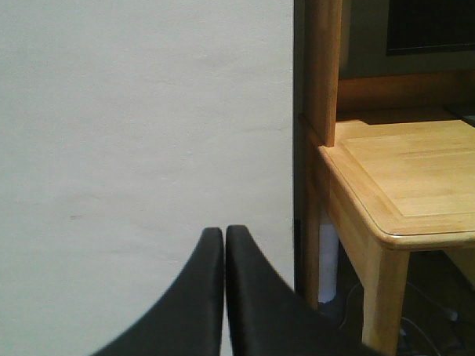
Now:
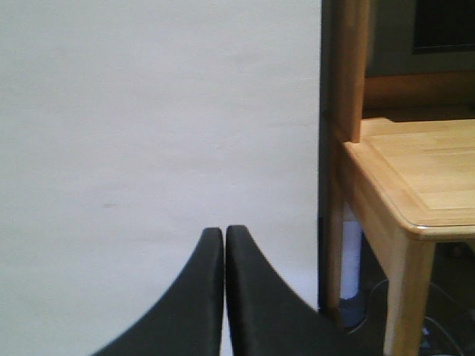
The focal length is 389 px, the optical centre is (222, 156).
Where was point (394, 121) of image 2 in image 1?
[368, 124]
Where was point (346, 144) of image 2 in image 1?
[320, 148]
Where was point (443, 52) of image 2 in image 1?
[416, 54]
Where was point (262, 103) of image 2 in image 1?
[234, 107]
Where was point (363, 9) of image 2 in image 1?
[335, 10]
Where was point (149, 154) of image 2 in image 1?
[117, 161]
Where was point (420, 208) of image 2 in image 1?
[394, 216]
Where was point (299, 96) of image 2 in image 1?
[272, 100]
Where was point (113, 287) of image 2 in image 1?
[83, 300]
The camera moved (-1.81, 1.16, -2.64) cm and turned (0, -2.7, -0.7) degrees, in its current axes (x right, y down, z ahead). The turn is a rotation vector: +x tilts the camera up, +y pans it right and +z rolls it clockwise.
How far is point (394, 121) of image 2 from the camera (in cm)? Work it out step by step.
Match in image 1: (368, 124)
Lens distortion: small
With the camera's turn undone = (368, 124) rotated by (0, 2.7, 0.7) degrees = (390, 125)
Disparity in x = 390 - 394 = -4 px, too small to triangulate
Depth by eye ≈ 87.5 cm
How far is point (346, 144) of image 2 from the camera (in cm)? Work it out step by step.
Match in image 1: (320, 148)
Lens distortion: small
With the camera's turn undone = (320, 148) rotated by (0, 2.7, 0.7) degrees = (340, 149)
Disparity in x = 340 - 346 = -6 px, too small to triangulate
Depth by eye ≈ 79.2 cm
